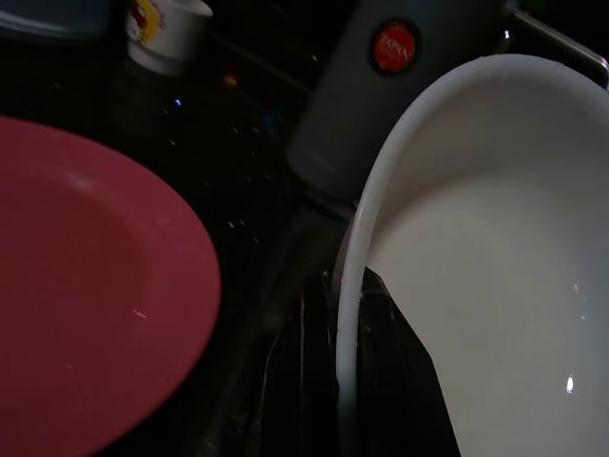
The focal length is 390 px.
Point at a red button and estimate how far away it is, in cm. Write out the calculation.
Pixel: (394, 48)
Edge pixels: (373, 48), (415, 48)
Apparent size = 415 - 373 = 42 px
Physical size ~ 3.9 cm
Distance = focal length * physical size / apparent size = 390 * 3.9 / 42 = 36.2 cm
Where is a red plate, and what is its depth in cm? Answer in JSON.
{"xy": [110, 276], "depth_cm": 22.6}
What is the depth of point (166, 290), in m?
0.228
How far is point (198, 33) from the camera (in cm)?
46.8
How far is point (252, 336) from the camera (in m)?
0.243
